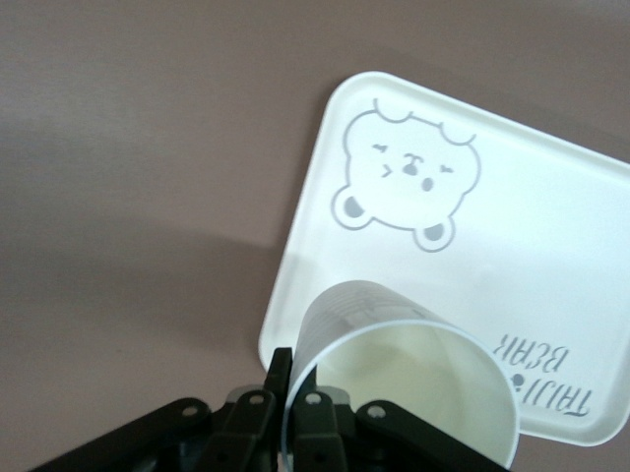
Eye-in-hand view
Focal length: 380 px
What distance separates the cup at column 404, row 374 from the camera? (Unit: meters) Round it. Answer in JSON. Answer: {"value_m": 0.20}
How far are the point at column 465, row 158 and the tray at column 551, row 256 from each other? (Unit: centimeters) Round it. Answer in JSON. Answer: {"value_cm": 11}
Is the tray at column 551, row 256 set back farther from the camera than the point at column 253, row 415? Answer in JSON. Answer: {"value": true}
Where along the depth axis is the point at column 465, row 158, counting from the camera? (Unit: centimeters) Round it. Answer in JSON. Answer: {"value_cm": 27}
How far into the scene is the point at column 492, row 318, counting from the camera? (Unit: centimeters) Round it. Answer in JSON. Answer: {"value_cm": 29}
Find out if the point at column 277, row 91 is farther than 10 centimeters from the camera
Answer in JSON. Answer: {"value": true}
